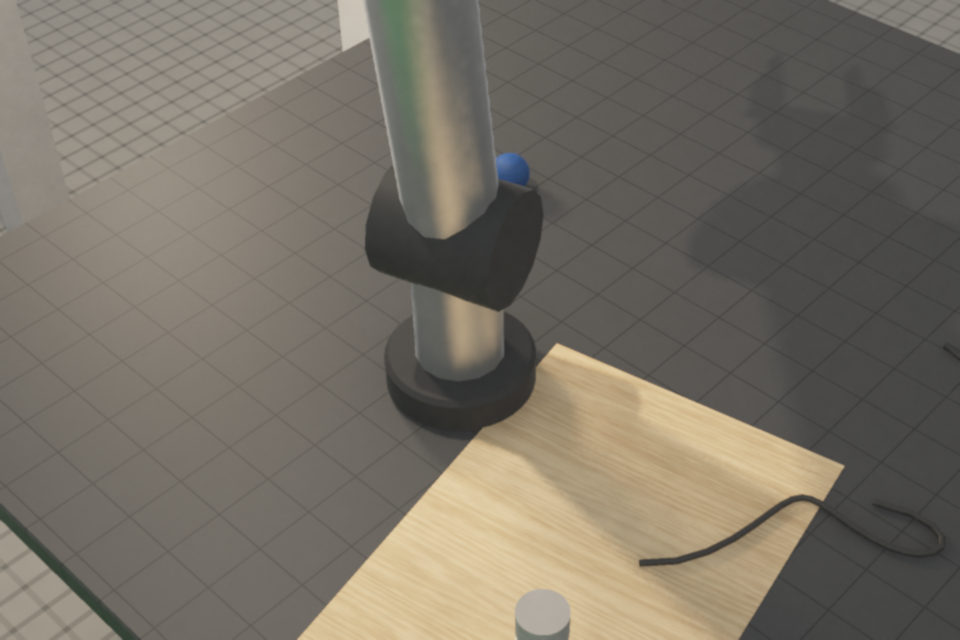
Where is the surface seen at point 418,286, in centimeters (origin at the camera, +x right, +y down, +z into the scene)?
(-4.8, -2.6, 111.4)

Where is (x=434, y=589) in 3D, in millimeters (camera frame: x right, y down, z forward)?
(-34, 200, 1055)

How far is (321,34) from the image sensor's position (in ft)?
10.28

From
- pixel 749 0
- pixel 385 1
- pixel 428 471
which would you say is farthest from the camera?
pixel 749 0

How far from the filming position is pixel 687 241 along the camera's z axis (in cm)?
134.6

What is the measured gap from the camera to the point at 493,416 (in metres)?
1.16

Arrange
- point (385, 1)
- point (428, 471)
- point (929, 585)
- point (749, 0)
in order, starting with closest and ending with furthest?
point (385, 1), point (929, 585), point (428, 471), point (749, 0)

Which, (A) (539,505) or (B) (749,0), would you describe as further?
(B) (749,0)

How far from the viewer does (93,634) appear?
1.98 m

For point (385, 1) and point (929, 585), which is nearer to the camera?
point (385, 1)

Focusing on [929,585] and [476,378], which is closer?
[929,585]

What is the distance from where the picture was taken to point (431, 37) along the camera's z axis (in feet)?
3.00

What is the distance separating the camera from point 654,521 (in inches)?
43.24

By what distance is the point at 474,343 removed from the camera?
114.0 cm

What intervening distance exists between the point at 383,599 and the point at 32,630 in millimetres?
1116

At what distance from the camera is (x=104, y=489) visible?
3.721 feet

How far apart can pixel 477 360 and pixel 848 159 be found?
50.9 centimetres

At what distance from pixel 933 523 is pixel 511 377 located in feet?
1.14

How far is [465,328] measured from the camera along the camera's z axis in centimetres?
112.7

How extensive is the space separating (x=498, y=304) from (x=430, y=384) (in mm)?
113

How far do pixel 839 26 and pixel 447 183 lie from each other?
30.86 inches

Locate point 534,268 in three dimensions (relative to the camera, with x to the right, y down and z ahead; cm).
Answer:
(5.1, -4.8, 132.2)

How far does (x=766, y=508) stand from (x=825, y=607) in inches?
3.84
